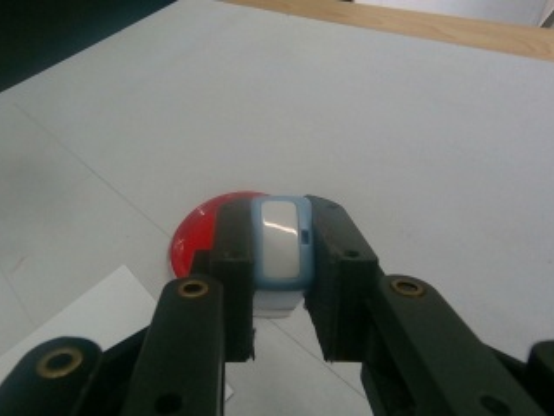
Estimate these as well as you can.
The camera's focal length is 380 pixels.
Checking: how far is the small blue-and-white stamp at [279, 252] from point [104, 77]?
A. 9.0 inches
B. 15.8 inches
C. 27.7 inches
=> B
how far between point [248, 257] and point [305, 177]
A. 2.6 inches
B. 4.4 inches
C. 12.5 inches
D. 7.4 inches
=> D
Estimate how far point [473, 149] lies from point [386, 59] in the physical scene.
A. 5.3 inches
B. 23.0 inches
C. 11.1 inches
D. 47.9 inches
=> A
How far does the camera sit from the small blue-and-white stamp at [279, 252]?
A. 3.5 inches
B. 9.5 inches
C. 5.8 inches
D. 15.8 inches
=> A
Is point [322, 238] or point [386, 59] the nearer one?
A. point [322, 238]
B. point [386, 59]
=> A
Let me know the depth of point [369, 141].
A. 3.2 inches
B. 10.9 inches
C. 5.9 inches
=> B
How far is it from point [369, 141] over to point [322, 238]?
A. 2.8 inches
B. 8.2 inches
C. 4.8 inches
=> B
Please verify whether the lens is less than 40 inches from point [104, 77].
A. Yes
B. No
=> A
